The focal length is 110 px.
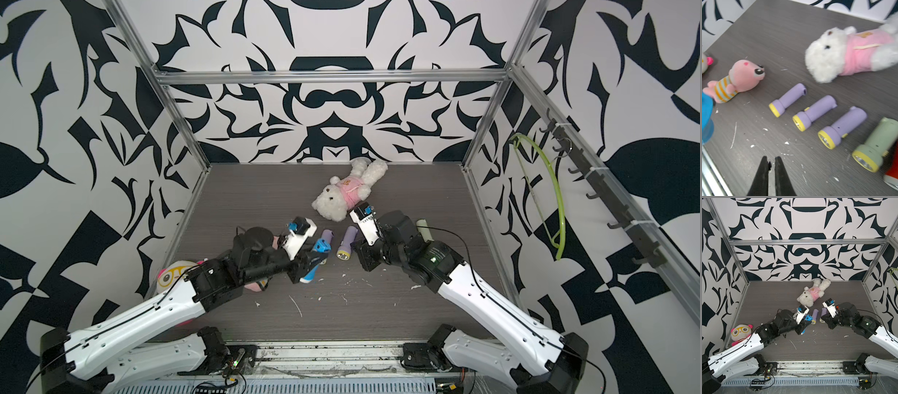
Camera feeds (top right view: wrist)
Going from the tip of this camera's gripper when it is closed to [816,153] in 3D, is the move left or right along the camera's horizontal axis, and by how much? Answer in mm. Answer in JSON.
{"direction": "right", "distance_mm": 62}

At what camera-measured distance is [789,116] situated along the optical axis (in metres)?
0.343

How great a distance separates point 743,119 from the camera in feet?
1.114

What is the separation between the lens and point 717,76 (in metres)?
0.411

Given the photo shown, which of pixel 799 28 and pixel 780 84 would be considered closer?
pixel 780 84

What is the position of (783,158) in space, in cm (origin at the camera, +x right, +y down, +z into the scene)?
(-4.8, 15.5, 29.8)

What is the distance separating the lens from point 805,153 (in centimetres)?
30.4

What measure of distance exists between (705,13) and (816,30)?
1.794 feet

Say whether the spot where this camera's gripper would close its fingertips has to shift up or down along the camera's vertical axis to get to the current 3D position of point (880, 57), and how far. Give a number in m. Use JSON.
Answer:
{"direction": "up", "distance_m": 0.129}

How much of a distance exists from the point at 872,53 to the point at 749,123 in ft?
1.196

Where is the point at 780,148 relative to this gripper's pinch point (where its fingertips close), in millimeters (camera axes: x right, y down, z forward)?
(-35, 83, 215)

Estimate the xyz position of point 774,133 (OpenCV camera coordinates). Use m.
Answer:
(-0.077, 0.100, 0.323)

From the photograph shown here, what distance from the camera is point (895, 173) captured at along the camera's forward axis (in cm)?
26.3

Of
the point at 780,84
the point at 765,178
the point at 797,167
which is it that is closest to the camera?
the point at 765,178

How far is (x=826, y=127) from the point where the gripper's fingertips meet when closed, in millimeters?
221

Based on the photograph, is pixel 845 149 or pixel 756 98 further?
pixel 756 98

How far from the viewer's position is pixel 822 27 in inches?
19.14

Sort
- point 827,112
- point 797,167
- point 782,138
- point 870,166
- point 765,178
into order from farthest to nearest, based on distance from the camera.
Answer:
point 827,112
point 782,138
point 797,167
point 870,166
point 765,178

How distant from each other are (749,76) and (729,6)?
1.708ft

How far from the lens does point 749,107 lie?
356 mm

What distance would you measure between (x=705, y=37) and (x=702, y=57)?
0.206 metres

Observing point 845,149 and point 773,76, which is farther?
point 773,76

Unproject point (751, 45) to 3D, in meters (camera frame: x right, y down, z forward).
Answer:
(-0.225, -0.226, 0.469)

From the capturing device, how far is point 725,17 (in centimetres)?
54.5

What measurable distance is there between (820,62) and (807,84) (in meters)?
0.089

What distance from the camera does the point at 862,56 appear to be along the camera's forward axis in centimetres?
30.1

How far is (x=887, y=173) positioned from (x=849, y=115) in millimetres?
122
